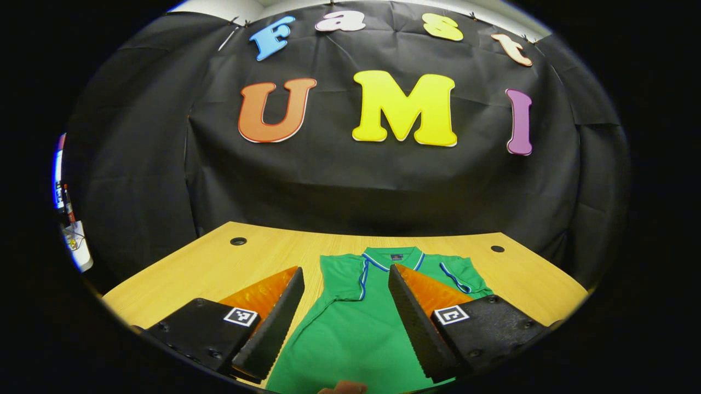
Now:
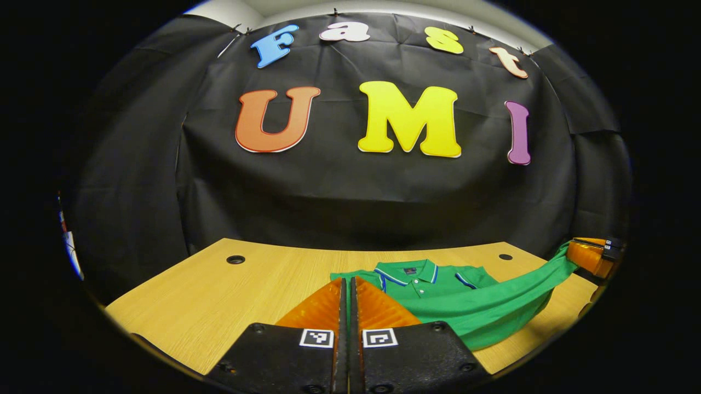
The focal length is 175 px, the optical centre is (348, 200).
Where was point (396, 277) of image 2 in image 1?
[381, 262]
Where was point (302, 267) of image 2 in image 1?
[296, 248]
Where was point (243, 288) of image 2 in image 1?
[241, 266]
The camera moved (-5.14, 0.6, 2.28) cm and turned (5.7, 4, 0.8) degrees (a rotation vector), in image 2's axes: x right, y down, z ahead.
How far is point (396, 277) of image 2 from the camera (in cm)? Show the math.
Same point in image 1: (381, 262)
Lens distortion: too large to triangulate
Depth ≈ 32.6 cm
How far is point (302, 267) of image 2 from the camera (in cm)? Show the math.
Same point in image 1: (296, 248)
Lens distortion: too large to triangulate
Depth ≈ 37.5 cm
